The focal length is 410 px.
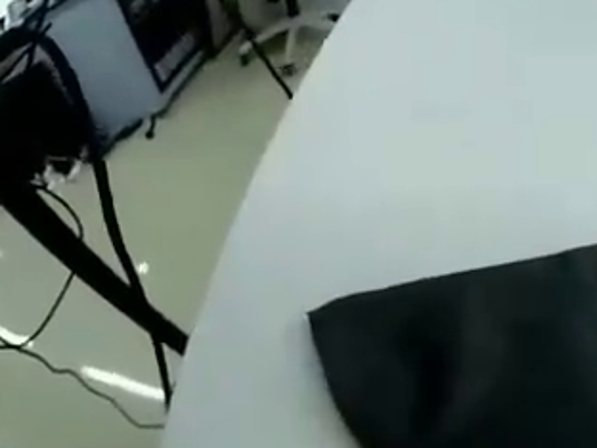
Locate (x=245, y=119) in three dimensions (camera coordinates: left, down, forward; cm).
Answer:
(23.2, -43.5, 166.2)

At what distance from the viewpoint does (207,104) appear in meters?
1.836

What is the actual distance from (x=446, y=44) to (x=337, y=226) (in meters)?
0.179

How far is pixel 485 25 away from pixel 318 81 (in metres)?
0.147

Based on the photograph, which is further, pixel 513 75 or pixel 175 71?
pixel 175 71

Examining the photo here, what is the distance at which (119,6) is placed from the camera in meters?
1.396

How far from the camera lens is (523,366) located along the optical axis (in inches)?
4.38

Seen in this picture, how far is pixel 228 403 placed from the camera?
0.145 metres

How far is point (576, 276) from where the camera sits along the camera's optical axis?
127mm

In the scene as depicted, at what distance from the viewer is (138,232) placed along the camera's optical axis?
1.433m

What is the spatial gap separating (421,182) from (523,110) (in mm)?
86

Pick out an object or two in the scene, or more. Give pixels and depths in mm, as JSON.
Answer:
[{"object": "white table", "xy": [542, 73], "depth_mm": 223}]

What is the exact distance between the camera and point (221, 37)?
211.4 centimetres

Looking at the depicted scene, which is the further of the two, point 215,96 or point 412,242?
point 215,96

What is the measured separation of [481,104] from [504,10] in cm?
16.3

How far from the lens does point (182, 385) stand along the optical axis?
15.5 centimetres

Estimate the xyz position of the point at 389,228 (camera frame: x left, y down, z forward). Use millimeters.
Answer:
(-40, 2, 175)

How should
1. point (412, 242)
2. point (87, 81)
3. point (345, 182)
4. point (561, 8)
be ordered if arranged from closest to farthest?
point (412, 242), point (345, 182), point (561, 8), point (87, 81)
